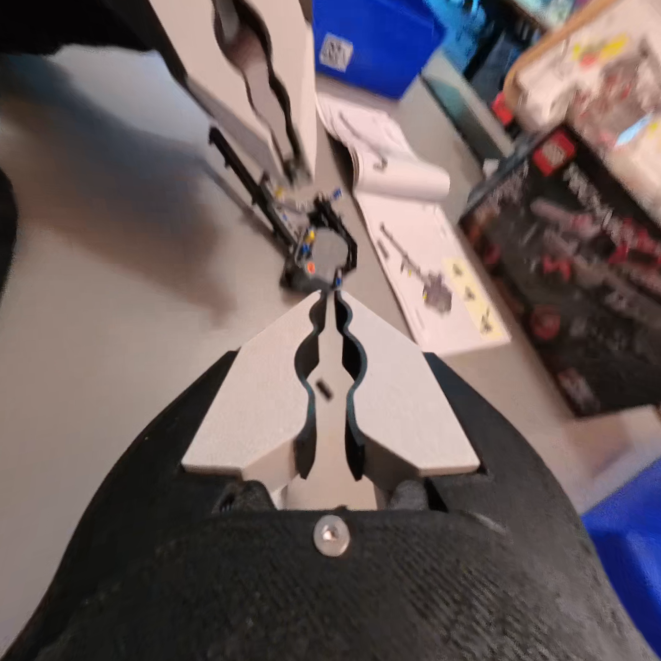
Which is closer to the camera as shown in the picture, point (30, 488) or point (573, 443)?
point (30, 488)

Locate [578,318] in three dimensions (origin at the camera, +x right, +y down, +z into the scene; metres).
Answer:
(0.238, -0.013, 0.296)

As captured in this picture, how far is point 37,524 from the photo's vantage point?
5.53 inches

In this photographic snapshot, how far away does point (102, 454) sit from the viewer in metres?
0.159

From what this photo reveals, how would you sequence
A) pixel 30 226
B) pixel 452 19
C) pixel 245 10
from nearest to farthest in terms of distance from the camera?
pixel 245 10 → pixel 30 226 → pixel 452 19

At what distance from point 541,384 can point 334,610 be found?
347 mm

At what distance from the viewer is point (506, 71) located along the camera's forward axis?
2197 mm

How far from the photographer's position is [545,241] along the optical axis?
0.310 metres

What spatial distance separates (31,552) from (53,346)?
0.096 metres

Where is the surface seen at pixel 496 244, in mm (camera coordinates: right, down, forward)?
(193, -101, 356)

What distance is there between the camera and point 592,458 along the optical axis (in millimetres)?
297

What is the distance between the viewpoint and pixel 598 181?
10.55 inches

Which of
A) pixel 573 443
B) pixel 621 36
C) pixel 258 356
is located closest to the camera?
pixel 258 356

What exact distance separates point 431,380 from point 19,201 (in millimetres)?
270

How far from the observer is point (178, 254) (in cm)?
22.2

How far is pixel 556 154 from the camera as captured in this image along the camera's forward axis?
292 mm

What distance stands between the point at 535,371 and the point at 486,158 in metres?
0.400

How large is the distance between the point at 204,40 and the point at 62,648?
19.3cm

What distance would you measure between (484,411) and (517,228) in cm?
33.3

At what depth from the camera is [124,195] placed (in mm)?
225

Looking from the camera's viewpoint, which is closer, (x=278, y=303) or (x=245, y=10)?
(x=245, y=10)

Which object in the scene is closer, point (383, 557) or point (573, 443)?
point (383, 557)

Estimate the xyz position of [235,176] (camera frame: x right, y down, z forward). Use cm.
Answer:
(-8.7, -14.2, 27.8)
